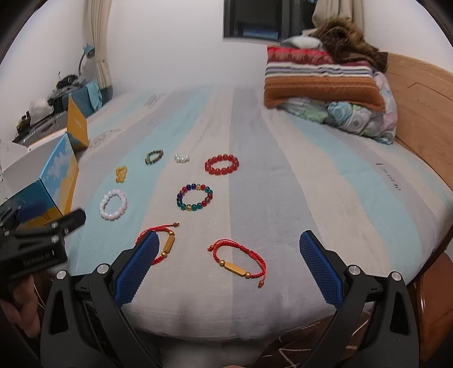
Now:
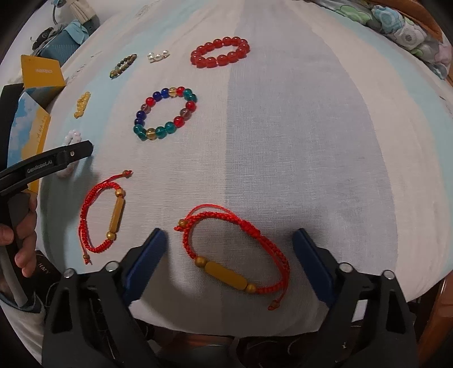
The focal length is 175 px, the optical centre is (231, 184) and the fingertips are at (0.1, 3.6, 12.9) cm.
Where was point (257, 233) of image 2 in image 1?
[248, 250]
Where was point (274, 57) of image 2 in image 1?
[252, 170]
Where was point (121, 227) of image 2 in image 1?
[171, 250]
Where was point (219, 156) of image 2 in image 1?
[227, 220]
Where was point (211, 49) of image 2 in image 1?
[216, 161]
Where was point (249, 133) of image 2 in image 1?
[240, 210]
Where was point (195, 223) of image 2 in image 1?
[217, 247]
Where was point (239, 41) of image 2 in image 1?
[233, 159]
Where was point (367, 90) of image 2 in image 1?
[306, 182]
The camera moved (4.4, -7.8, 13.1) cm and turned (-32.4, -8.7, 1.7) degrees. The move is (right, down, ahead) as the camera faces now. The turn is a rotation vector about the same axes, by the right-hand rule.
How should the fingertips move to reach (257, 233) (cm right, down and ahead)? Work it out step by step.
Match in image 1: (248, 250)
Lens distortion: small
Without the rotation = (248, 250) rotated by (32.4, 8.7, -1.7) degrees = (275, 147)
Parallax in y = 147 - 233 = -86 px
Pixels from centre = 147 - 184 = -37 px
Depth = (focal length * move down - pixels from centre * move ahead) / parallax = (175 * (-7.8) - (-37) * 13.1) / (-86) = (-1365 - (-484.7)) / (-86) = -880.3 / (-86) = 10.2 cm
Right of the camera = (x - centre x) * depth / focal length = (257 - 231) * 10.2 / 175 = 1.5 cm
Down from the camera = (y - centre y) * depth / focal length = (233 - 184) * 10.2 / 175 = 2.9 cm
From the fingertips = (right, down, depth) - fingertips = (1.5, 2.9, 10.2) - (0.1, 3.6, 12.9) = (1.4, -0.7, -2.7) cm
Between the fingers? maybe
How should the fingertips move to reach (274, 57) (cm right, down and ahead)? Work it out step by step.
Match in image 1: (252, 170)
Lens distortion: too large to triangulate
Depth by eye ~ 16.9 cm
Right of the camera ~ 5.3 cm
Down from the camera ~ -15.8 cm
From the fingertips = (right, down, depth) - fingertips = (5.3, -15.8, 16.9) - (0.1, 3.6, 12.9) = (5.2, -19.4, 4.0) cm
Between the fingers? no
